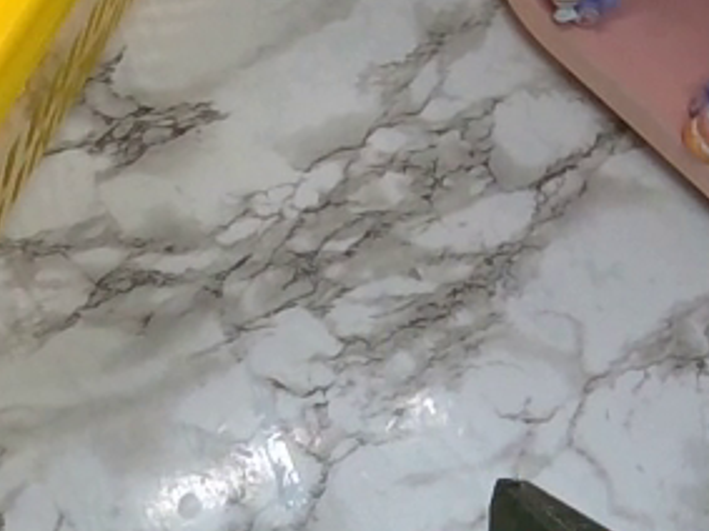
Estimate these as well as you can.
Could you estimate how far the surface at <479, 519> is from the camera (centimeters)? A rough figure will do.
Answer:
44 centimeters
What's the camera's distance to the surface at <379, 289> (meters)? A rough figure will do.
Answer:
0.47 meters
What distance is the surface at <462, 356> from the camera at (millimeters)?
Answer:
470 millimeters
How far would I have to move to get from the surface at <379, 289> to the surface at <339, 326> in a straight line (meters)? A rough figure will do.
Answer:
0.03 meters
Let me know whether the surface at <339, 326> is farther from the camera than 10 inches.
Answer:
Yes
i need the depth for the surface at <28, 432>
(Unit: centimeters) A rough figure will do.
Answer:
39 centimeters
